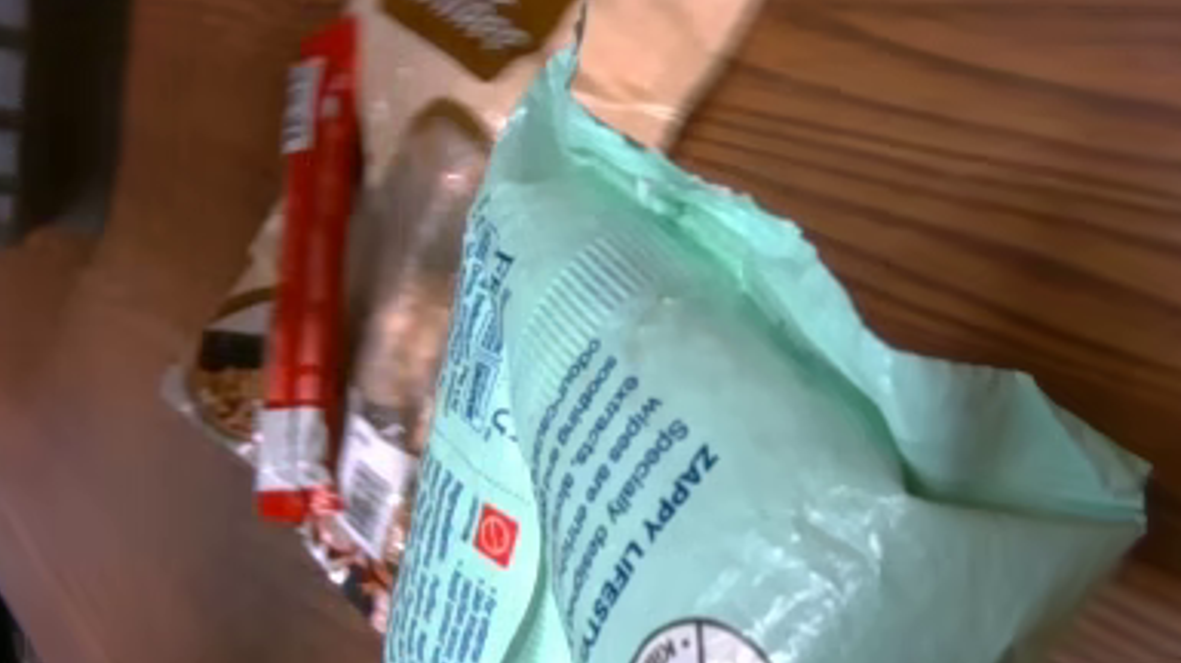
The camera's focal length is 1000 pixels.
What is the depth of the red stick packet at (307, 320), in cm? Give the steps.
Actual size ~ 15.8 cm
Endpoints: (290, 523), (333, 24)
Size in pixels = sqrt((333 - 290)**2 + (523 - 24)**2) = 501 px
Depth = focal length * actual size / size in pixels = 1000 * 15.8 / 501 = 31.5 cm
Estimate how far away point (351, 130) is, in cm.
30.7
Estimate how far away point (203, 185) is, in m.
0.43
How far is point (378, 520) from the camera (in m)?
0.29
